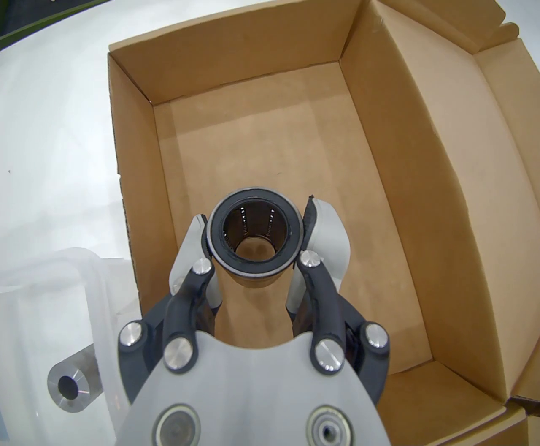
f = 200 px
Of the spot at (123, 132) and the spot at (274, 327), the one in front from the camera's view is the spot at (123, 132).
A straight line from the steel cylinder at (69, 386) to the spot at (111, 254) would be 10.4 centimetres long.
When the spot at (69, 48) and the spot at (111, 254) are compared by distance to the camera, the closer is the spot at (111, 254).
Between the spot at (102, 303) and the steel cylinder at (69, 386), the one more in the foreground is the spot at (102, 303).
The camera is separated from the spot at (282, 153) by 19.2 centimetres.
From where the picture was taken, the spot at (173, 180) is about 19.2 centimetres away.
